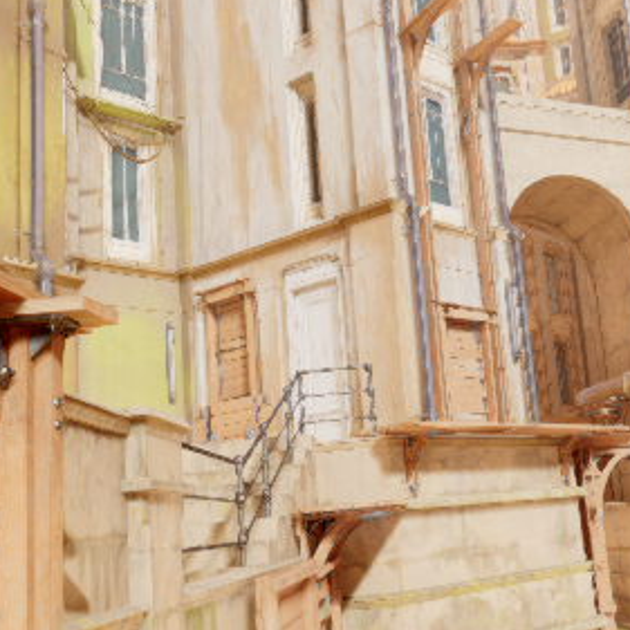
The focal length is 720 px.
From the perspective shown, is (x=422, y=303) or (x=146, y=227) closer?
(x=422, y=303)

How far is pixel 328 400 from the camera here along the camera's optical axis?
14.2 metres

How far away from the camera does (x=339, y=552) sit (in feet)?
31.5

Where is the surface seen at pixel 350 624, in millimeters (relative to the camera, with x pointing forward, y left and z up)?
(9241, -498, -4163)

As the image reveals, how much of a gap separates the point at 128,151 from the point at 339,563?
12.0 metres

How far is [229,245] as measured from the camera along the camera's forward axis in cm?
1669

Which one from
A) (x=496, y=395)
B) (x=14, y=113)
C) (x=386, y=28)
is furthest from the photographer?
(x=386, y=28)

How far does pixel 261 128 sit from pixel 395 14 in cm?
371

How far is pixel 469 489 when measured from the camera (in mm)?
10361

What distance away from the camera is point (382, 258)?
13.6 m

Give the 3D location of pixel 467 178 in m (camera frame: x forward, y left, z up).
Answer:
(15.60, -3.38, 2.88)

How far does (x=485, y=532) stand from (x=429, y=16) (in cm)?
1013

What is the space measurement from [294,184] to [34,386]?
45.8ft

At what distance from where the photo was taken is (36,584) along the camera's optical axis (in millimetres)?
2047

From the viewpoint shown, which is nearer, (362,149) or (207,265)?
(362,149)

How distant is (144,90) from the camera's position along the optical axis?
1887cm

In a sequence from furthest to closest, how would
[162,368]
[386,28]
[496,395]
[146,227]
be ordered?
[146,227] → [162,368] → [386,28] → [496,395]

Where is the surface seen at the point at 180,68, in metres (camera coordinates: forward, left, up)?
(18.66, 2.93, 5.65)

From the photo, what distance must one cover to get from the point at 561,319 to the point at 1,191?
871 inches

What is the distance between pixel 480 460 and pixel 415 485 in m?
1.44

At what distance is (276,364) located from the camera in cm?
1491

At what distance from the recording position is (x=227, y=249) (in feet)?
54.8

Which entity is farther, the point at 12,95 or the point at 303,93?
the point at 303,93
